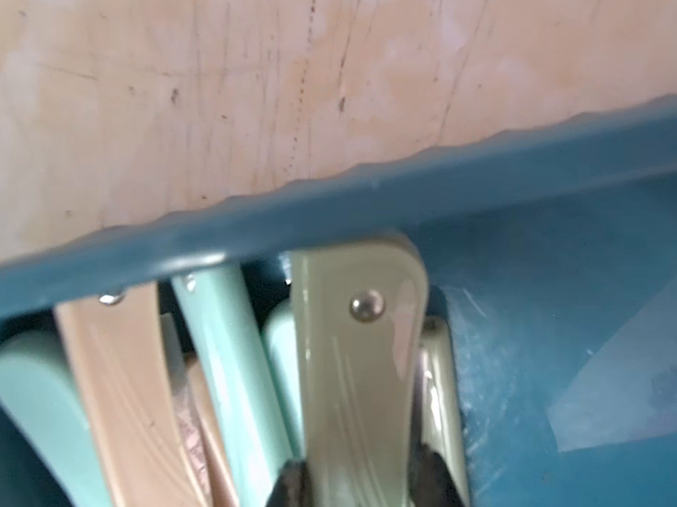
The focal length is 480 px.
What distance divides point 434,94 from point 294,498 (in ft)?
0.270

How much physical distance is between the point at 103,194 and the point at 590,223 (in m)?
0.124

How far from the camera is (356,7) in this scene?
104mm

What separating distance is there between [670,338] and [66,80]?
0.162 meters

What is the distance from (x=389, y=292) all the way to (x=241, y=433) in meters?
0.063

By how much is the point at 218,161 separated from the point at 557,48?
8.4cm

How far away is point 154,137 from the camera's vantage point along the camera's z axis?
0.123m

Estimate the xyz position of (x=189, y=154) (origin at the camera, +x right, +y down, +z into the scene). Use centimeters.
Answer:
(-3.8, -2.4, 12.3)

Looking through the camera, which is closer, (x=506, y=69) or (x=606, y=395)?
(x=506, y=69)

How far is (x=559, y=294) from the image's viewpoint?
11.8cm

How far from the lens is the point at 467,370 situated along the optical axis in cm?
13.0

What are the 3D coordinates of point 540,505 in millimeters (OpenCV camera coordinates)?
(59, 68, 142)

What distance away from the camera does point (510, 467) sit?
0.139 meters

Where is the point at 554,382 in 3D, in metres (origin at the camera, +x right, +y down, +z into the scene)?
(0.057, 0.032, 0.127)

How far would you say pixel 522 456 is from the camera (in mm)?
137

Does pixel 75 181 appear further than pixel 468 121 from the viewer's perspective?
Yes

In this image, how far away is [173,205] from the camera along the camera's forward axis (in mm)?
129

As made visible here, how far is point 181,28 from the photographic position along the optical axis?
0.112 m

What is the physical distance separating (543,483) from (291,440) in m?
0.074

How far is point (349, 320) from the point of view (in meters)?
0.081
